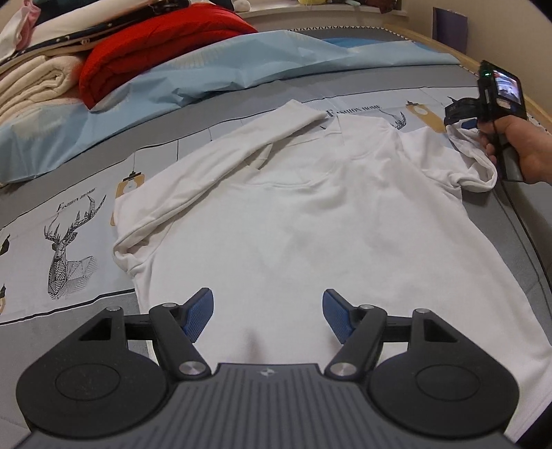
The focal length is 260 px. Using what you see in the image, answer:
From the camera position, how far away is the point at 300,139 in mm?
428

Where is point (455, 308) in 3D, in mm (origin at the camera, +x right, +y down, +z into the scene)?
(203, 83, 218)

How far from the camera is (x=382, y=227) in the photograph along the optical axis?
0.297 meters

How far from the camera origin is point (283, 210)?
0.334 m

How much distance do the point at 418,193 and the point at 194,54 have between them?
2.106 ft

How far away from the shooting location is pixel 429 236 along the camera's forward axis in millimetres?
276

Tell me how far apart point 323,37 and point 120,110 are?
2.789ft

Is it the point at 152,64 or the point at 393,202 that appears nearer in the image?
the point at 393,202

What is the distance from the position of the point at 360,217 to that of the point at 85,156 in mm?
682

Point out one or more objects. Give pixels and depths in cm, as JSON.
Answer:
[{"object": "printed bed sheet", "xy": [69, 221], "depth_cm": 39.7}]

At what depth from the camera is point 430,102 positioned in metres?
0.478

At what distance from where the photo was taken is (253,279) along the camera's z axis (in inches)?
10.84

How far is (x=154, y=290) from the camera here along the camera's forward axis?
0.940ft

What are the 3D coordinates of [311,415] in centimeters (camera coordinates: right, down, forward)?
(0.9, 4.0, 4.5)

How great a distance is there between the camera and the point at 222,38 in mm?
557

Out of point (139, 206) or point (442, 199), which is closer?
point (442, 199)

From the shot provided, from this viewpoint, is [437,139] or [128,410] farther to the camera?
[437,139]

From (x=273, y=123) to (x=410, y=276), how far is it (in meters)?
0.366
